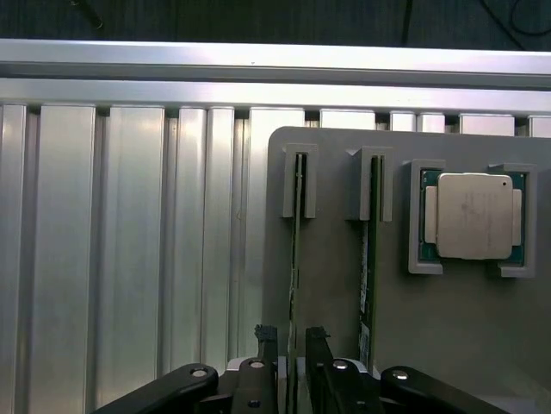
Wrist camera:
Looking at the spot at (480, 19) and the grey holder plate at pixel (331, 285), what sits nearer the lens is the grey holder plate at pixel (331, 285).
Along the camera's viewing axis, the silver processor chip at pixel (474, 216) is 16.8 cm out.
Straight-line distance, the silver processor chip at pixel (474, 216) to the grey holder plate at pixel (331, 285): 8.0 cm.
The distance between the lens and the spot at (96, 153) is 19.2 cm.
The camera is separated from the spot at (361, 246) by 17.9 cm.
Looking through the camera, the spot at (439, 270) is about 17.0 cm away.
